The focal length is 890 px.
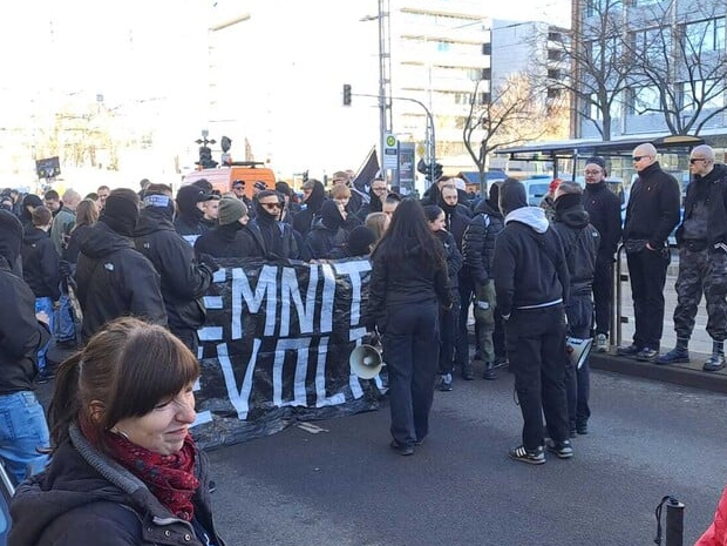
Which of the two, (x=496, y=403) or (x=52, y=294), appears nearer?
(x=496, y=403)

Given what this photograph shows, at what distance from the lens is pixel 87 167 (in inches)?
2866

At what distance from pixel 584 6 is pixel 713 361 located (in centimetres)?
4356

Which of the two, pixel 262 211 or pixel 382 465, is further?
pixel 262 211

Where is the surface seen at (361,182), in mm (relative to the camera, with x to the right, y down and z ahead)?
(-34, -1855, 18303)

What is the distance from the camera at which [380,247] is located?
22.4ft

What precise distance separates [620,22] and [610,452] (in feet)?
122

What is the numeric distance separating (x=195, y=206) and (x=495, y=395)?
359cm

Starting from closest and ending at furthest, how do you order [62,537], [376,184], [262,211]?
[62,537] < [262,211] < [376,184]

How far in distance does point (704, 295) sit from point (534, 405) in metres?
3.53

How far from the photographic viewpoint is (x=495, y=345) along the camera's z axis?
9.82 m

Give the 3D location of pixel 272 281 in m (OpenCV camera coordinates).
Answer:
(-0.79, 0.07, 7.79)

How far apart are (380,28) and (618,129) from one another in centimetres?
2161

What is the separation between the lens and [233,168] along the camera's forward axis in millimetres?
24784

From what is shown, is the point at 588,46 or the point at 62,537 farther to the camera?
the point at 588,46

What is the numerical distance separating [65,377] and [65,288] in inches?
246

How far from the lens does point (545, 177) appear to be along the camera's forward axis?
32.3 metres

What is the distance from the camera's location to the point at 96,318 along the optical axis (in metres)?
5.79

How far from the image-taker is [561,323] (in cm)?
638

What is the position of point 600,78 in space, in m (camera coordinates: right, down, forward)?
(10.20, -8.36, 38.09)

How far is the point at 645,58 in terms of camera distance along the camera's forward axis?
3677 centimetres

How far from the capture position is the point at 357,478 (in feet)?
20.4

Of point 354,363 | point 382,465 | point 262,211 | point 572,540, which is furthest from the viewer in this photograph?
point 262,211
